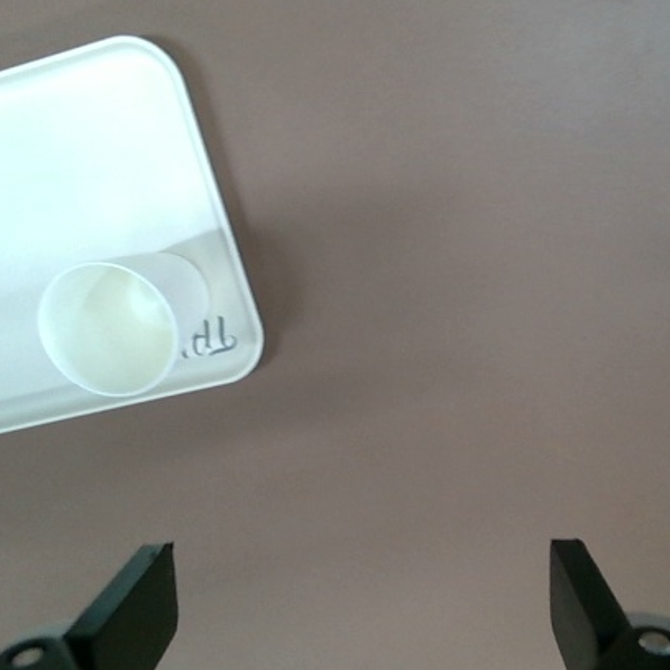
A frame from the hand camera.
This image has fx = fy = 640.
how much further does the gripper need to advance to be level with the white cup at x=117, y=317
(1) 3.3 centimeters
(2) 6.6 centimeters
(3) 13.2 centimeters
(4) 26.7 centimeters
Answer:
4
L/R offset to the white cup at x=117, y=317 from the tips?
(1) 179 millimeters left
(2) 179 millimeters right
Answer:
1
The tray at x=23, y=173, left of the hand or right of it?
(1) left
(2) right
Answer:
1
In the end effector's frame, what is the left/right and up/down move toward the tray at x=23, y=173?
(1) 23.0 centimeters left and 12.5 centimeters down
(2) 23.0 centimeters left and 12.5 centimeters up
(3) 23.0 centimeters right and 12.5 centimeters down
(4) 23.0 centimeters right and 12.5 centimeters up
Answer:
2
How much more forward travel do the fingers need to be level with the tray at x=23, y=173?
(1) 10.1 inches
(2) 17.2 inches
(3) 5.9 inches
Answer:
1
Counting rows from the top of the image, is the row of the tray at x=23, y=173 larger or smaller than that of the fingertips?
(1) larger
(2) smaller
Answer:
2
